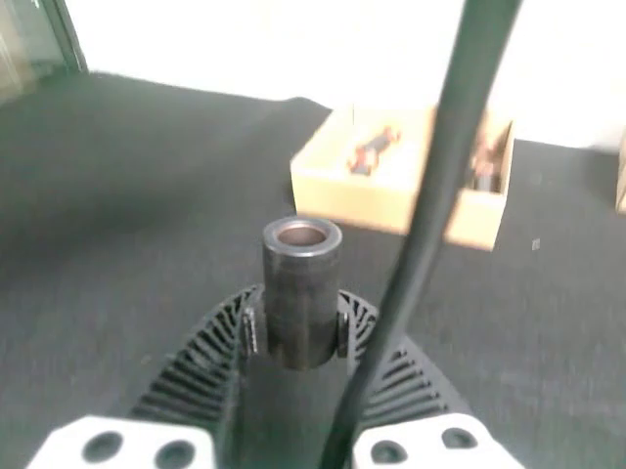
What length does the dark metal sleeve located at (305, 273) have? Around 41mm, longest side.
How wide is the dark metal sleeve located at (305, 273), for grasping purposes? 18mm
